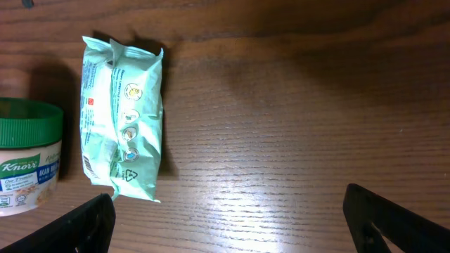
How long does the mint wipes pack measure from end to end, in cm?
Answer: About 12.0 cm.
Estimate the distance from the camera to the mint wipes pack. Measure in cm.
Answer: It's about 16.9 cm away.
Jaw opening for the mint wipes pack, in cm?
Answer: I'd estimate 6.5 cm.
